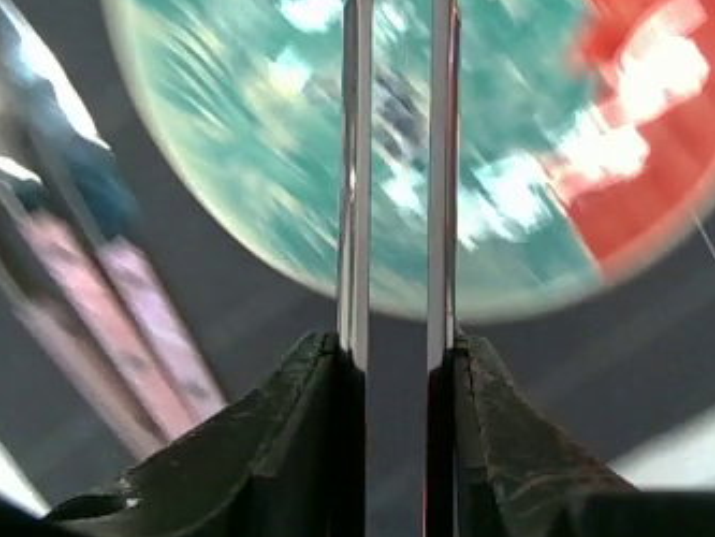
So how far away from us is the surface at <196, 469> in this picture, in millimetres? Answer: 89
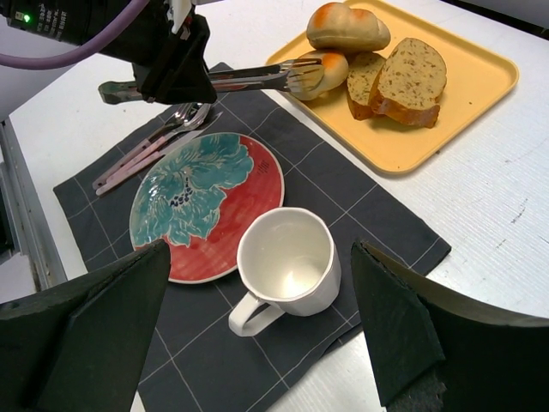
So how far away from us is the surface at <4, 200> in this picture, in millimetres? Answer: 595
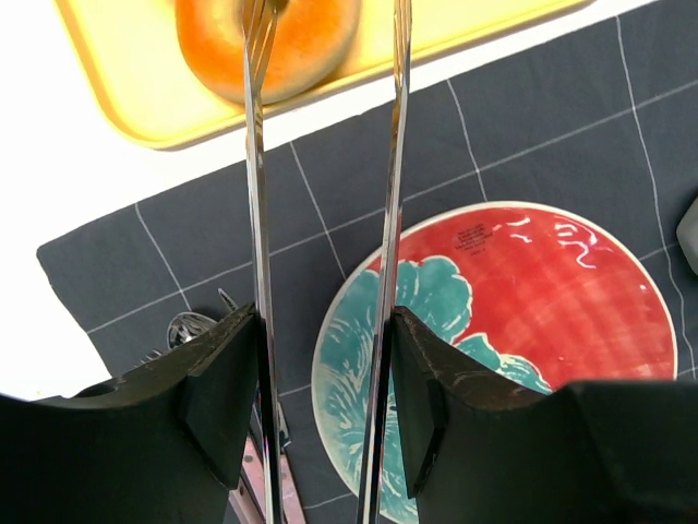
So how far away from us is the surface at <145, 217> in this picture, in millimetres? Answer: 255
